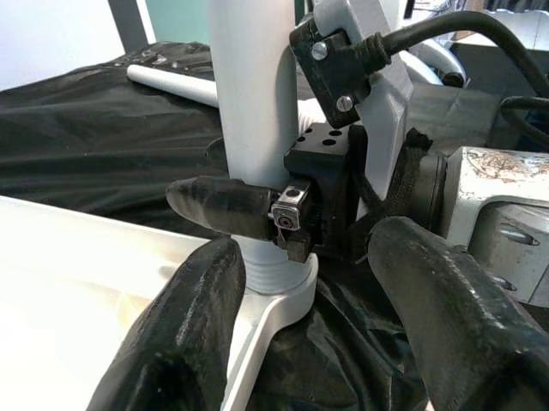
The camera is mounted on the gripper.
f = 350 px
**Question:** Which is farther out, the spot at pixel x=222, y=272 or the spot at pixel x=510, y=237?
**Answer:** That's the spot at pixel x=510, y=237.

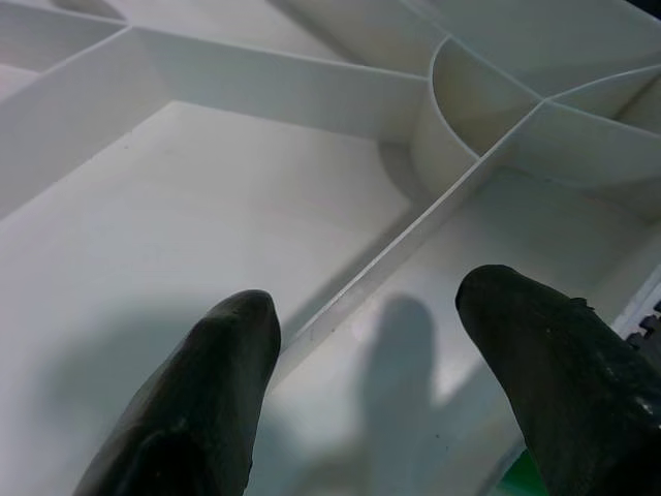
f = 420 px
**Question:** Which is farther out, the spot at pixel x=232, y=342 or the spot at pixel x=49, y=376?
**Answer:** That's the spot at pixel x=49, y=376.

